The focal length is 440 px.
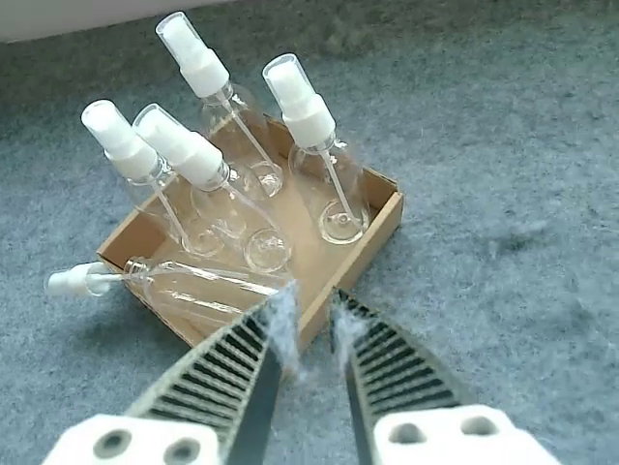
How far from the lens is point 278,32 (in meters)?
0.408

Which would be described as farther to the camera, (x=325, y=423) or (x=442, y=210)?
(x=442, y=210)

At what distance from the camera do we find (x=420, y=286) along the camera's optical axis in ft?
0.937

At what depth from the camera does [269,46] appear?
0.403m

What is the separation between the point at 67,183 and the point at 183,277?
0.157m

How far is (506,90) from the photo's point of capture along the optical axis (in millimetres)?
333

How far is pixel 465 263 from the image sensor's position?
0.286 meters

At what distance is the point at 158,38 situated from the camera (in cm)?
44.1

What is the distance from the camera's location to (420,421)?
76 millimetres

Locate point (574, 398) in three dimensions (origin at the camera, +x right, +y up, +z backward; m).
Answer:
(0.147, -0.093, -0.243)

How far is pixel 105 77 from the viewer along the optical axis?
1.418 ft

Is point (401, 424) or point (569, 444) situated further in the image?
point (569, 444)

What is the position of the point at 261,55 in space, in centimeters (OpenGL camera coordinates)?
(-4.3, 16.0, -40.0)

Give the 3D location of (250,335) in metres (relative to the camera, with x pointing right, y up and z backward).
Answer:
(-0.015, -0.026, -0.110)

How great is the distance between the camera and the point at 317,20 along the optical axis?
1.322 feet

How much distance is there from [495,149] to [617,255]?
103mm

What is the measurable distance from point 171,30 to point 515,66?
0.851 feet

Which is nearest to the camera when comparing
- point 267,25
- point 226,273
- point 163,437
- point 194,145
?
point 163,437

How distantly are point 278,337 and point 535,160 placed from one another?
26.5 centimetres

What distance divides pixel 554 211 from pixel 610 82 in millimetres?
115

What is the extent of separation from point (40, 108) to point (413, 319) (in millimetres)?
409

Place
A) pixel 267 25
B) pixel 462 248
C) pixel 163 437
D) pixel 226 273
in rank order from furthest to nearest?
pixel 267 25
pixel 226 273
pixel 462 248
pixel 163 437
